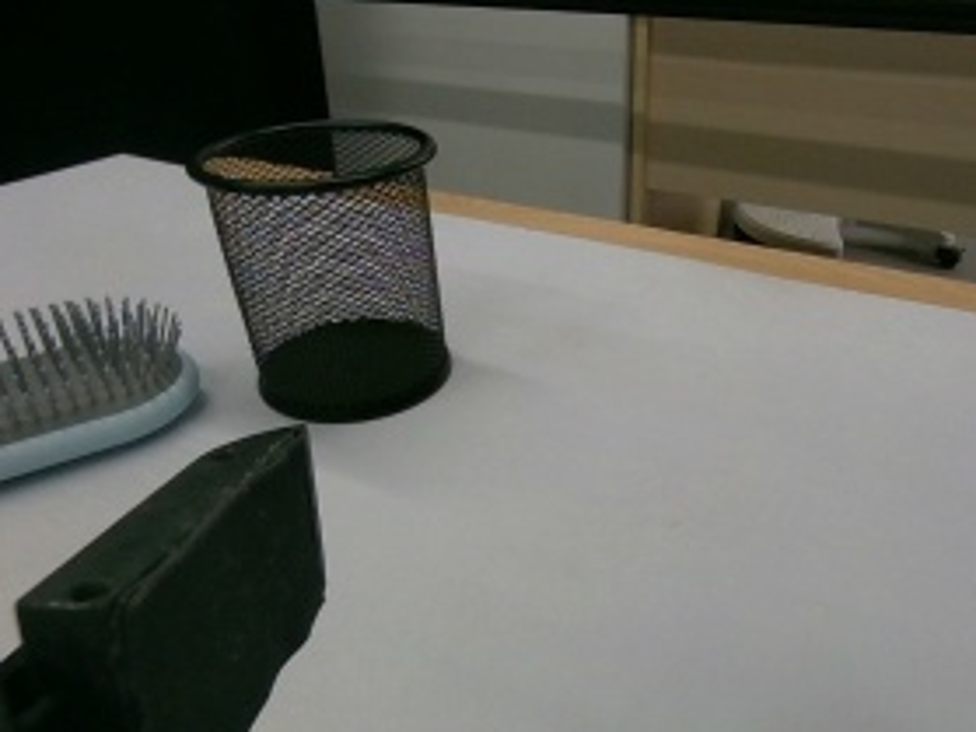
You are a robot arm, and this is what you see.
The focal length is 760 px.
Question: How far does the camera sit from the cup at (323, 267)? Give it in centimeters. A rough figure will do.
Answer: 27 cm, roughly.

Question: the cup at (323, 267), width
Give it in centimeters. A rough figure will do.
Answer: Maybe 7 cm.

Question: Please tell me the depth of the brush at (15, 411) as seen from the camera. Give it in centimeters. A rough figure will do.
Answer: Close to 28 cm.

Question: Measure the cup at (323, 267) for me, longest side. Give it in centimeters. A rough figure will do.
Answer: Somewhere around 13 cm.

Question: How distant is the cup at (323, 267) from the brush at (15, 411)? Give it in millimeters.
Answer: approx 127 mm

